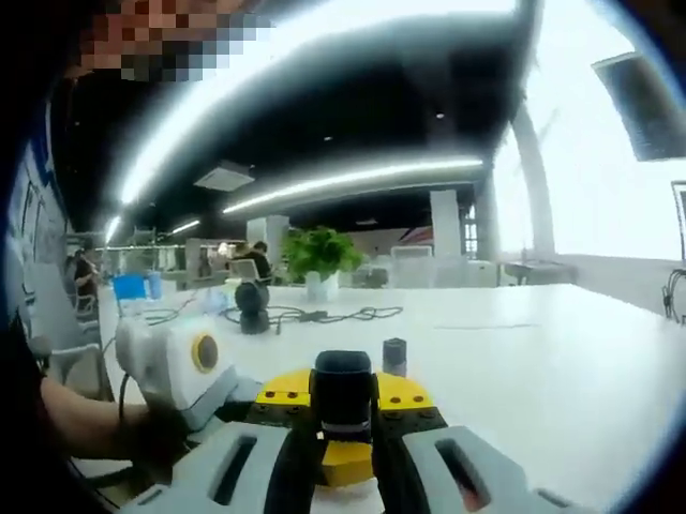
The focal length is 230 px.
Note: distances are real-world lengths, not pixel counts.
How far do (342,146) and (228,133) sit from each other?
1677 millimetres

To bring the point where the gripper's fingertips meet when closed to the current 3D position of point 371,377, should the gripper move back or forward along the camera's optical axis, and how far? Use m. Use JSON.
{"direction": "back", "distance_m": 0.032}

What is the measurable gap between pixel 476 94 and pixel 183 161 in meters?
4.134

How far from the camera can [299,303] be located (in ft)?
2.935

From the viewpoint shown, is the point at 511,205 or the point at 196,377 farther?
the point at 511,205

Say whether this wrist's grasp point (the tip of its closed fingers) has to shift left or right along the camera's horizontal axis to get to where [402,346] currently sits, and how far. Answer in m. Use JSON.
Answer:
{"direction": "right", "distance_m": 0.047}

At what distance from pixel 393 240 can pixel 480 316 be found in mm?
4792

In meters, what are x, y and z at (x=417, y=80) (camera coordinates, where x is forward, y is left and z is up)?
(1.693, -0.657, 1.888)

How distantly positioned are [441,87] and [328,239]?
2266 millimetres

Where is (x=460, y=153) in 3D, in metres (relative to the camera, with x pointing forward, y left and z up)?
(3.288, -1.854, 1.923)

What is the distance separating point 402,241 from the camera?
5.221m

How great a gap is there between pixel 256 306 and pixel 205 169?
372.9 cm

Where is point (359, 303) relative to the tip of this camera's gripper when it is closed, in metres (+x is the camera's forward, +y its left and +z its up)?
(0.751, -0.012, -0.099)

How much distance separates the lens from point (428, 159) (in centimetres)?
354.2

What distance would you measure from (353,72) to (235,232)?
4.439 metres

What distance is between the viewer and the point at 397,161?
3.647 m

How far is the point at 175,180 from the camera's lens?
294.1 cm

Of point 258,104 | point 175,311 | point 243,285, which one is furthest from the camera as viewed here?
point 258,104

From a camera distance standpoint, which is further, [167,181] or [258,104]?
[167,181]

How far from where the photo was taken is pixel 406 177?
14.129 feet

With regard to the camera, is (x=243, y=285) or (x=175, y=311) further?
(x=175, y=311)

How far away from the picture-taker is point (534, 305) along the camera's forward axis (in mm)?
555

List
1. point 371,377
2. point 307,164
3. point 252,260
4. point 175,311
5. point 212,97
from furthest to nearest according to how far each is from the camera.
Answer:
point 307,164
point 252,260
point 212,97
point 175,311
point 371,377

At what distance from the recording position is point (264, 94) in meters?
1.752

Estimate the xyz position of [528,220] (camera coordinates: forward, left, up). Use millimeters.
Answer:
(2176, -2194, 553)

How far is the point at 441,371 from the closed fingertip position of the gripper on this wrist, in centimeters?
24.8

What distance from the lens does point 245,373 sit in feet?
1.035
